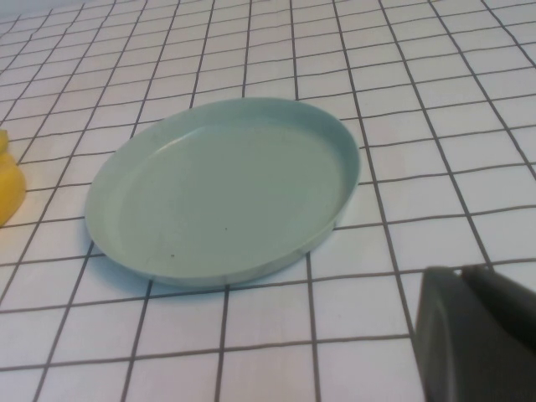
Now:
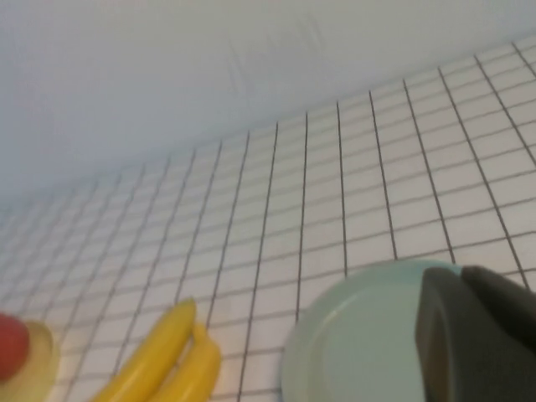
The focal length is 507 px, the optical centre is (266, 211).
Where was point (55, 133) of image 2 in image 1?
out of view
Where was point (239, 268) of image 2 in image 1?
[71, 112]
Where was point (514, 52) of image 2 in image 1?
out of view
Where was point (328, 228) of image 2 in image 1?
[180, 81]
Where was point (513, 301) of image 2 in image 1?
on the gripper
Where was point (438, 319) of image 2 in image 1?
on the gripper
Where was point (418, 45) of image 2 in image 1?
out of view
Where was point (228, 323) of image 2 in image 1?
[44, 159]
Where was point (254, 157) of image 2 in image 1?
[115, 20]
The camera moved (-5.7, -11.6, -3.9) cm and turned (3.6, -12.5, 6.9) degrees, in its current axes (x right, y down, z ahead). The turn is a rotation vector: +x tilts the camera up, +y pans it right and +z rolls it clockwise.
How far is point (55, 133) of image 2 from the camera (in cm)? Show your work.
Same point in image 1: out of view, so can't triangulate
Depth by eye ≈ 83.3 cm
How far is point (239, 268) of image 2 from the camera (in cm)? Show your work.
Same point in image 1: (71, 112)
Lens distortion: small
With the camera's turn undone = (71, 112) rotated by (-3.6, 12.5, -6.9) degrees = (183, 166)
Parallax in y = 166 − 268 = -102 px
Pixels from centre = 166 − 211 = -45 px
Depth = (focal length × move down − pixels from centre × move ahead) ÷ parallax = (507 × (-11.6) − (-45) × (-3.9)) ÷ (-102) = (-5881.2 − 175.5) ÷ (-102) = -6056.7 ÷ (-102) = 59.4 cm
